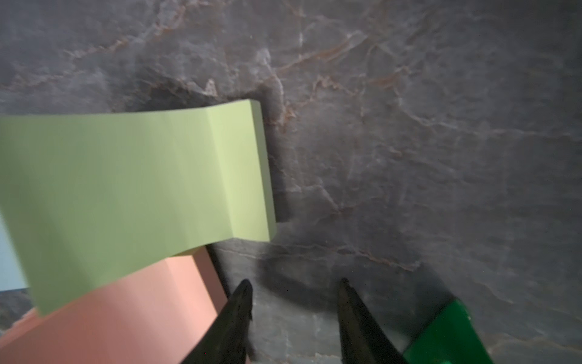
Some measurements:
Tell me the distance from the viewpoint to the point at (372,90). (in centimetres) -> About 7.6 cm.
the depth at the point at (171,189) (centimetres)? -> Approximately 8.0 cm.
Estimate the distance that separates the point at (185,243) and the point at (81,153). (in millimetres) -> Around 45 mm, point to point.
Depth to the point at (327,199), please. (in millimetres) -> 89 mm, roughly.
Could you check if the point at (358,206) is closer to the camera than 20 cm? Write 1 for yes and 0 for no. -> 1
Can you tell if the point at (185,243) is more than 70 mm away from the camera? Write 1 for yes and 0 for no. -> 1
